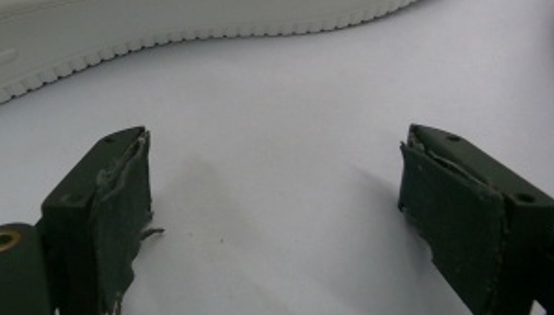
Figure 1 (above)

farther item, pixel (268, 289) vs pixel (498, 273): pixel (268, 289)
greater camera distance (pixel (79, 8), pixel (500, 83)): pixel (500, 83)
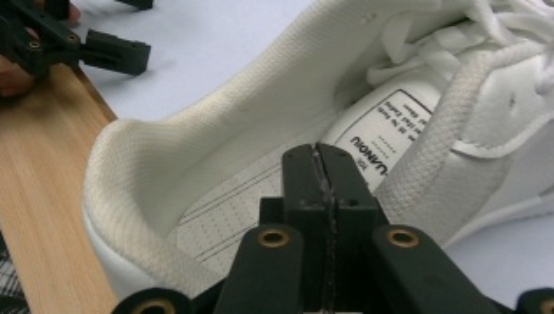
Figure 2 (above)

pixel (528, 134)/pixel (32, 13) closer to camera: pixel (528, 134)
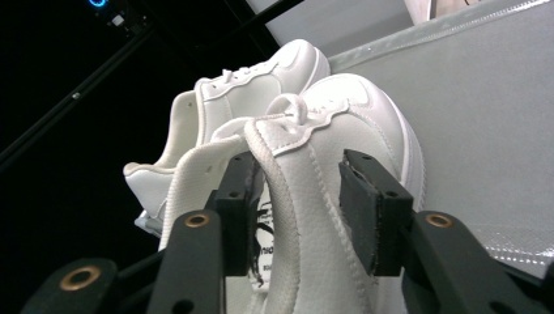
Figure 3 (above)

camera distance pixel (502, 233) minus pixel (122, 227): -39 in
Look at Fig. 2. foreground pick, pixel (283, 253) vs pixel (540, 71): pixel (283, 253)
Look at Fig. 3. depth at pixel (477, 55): 9 in
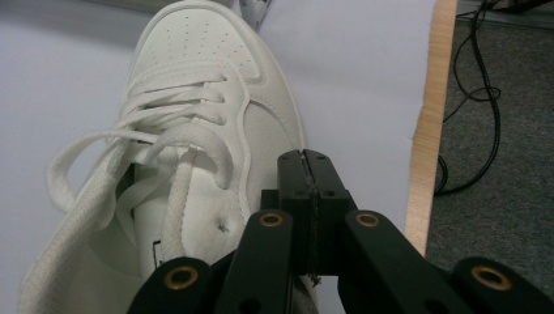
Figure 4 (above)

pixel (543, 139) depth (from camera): 35 in
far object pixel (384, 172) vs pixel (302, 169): pixel (384, 172)
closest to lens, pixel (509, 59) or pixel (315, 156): pixel (315, 156)
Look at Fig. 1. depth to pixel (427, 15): 6 in
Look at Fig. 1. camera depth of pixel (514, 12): 6 in
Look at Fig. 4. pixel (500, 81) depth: 38 in
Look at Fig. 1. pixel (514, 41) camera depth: 6 in
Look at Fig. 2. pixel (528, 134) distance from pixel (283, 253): 3 in
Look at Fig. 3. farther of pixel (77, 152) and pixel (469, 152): pixel (77, 152)
